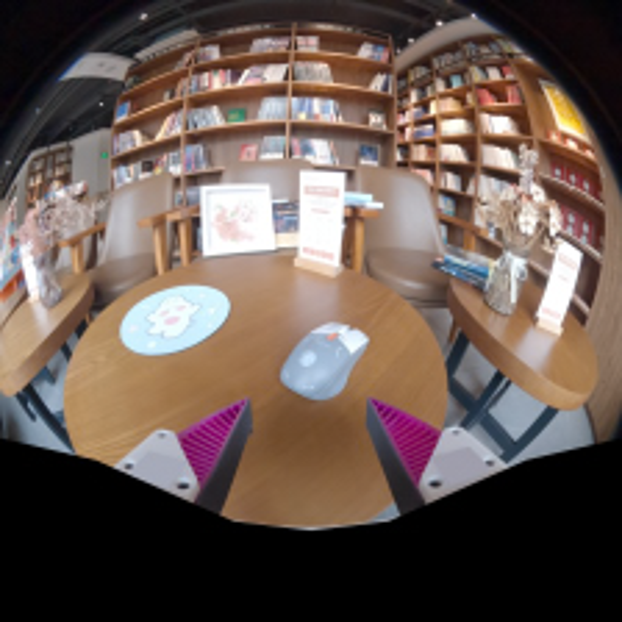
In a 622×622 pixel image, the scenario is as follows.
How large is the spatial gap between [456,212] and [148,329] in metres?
3.321

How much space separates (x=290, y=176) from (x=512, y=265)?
974mm

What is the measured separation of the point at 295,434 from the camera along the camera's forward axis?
20.4cm

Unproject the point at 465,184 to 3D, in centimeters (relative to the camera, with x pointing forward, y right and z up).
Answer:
(216.1, 183.2, 149.5)

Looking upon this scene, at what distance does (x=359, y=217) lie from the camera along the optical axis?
79.9cm

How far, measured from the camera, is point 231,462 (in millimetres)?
98

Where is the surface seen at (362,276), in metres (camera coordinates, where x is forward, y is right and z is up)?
(0.520, 0.111, 0.074)

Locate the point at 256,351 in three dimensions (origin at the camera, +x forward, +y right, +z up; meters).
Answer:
(0.301, -0.069, -0.052)

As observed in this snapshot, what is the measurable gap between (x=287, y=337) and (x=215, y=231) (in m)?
0.695

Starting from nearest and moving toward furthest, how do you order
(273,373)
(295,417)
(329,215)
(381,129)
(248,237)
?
(295,417)
(273,373)
(329,215)
(248,237)
(381,129)

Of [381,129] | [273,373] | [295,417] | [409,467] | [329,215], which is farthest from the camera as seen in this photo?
[381,129]

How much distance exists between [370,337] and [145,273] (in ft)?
2.834

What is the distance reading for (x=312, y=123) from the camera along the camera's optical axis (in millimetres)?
1482

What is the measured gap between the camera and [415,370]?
0.920ft

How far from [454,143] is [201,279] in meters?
3.197

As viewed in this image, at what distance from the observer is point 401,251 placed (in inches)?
40.76

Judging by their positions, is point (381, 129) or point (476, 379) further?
point (381, 129)

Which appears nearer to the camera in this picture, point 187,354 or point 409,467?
point 409,467

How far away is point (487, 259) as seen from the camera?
60.4 centimetres

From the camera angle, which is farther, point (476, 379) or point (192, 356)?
point (476, 379)

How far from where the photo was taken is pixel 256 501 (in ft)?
0.468

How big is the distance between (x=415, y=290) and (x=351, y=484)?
696 mm

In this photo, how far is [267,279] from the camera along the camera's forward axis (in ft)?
1.590
